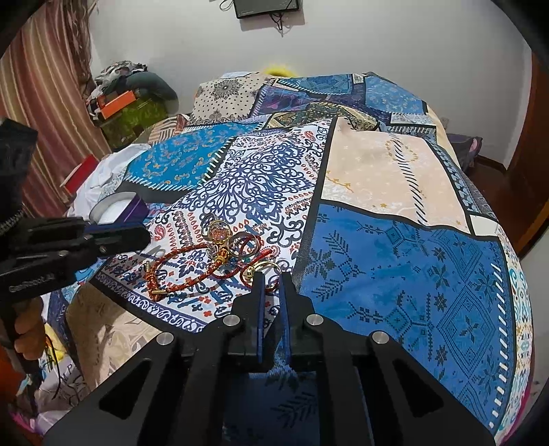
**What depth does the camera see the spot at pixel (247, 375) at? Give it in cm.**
7.6 cm.

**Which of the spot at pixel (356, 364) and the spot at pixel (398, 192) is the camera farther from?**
The spot at pixel (398, 192).

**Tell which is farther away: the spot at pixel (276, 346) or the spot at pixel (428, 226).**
The spot at pixel (428, 226).

